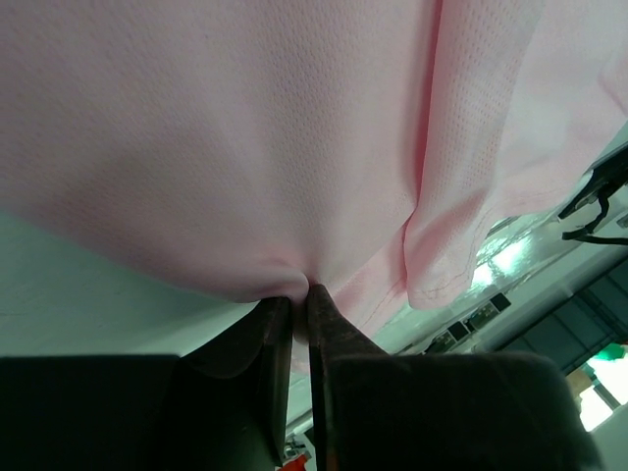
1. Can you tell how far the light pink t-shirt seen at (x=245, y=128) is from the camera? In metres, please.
0.079
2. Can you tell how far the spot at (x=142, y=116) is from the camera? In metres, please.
0.066
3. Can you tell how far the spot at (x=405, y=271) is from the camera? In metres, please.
0.193
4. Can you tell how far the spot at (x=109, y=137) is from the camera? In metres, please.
0.066
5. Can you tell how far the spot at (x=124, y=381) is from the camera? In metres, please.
0.039
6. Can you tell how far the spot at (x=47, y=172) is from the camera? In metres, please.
0.065
